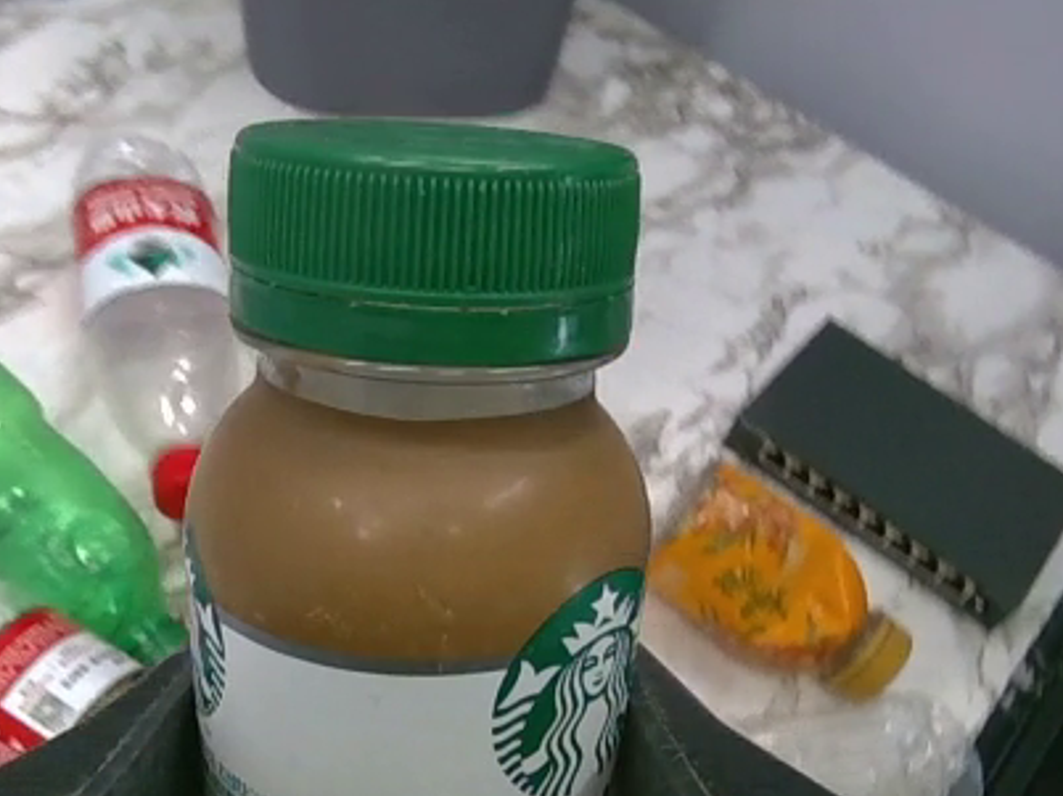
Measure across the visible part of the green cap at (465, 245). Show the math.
Real size ≈ 3.6 cm
Edges: (232, 232), (633, 256)
Size in pixels = sqrt((633 - 232)^2 + (256 - 232)^2) = 402 px
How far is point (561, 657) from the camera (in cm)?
9.8
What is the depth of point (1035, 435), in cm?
57.1
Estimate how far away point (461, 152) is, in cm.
8.9
